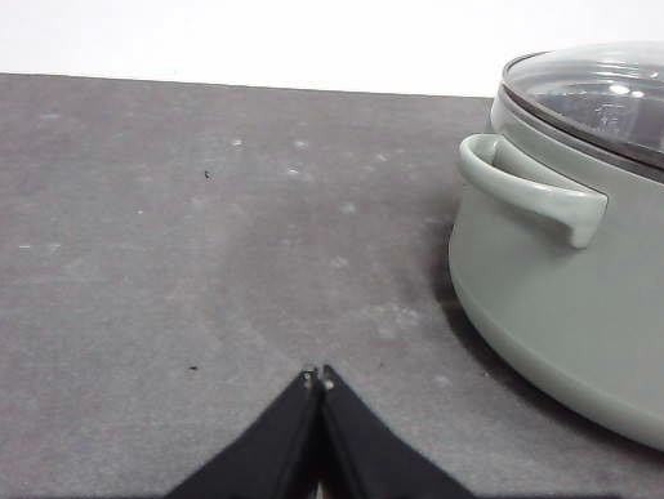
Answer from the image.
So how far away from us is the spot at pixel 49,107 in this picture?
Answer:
0.621 m from the camera.
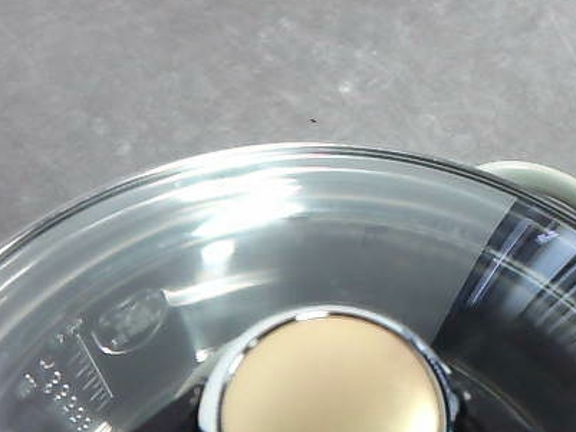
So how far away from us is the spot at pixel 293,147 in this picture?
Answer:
0.201 m from the camera.
